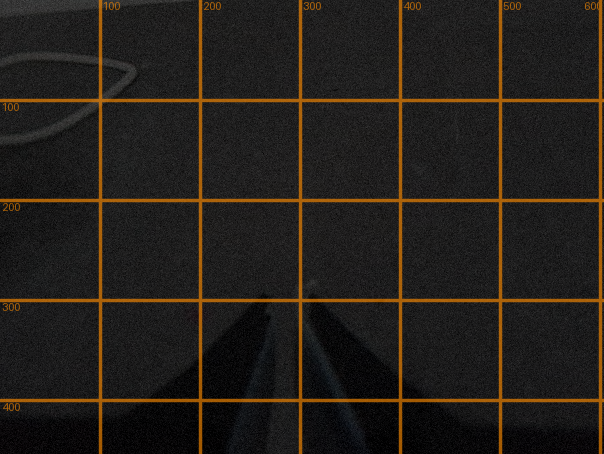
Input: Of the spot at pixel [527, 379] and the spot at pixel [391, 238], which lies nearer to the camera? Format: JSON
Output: {"answer": "spot at pixel [527, 379]"}
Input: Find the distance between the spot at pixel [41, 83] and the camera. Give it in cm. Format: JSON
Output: {"answer_cm": 53.2}
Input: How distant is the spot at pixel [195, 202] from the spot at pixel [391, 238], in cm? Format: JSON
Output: {"answer_cm": 12.3}
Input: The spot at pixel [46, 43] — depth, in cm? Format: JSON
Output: {"answer_cm": 61.4}
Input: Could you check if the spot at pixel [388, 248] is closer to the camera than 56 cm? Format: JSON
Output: {"answer": true}
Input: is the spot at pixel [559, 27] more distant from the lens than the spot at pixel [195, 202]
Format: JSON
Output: {"answer": true}
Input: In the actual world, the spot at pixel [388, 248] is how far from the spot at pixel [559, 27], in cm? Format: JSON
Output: {"answer_cm": 36.6}
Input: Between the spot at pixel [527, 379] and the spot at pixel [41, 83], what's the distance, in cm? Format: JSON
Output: {"answer_cm": 46.9}
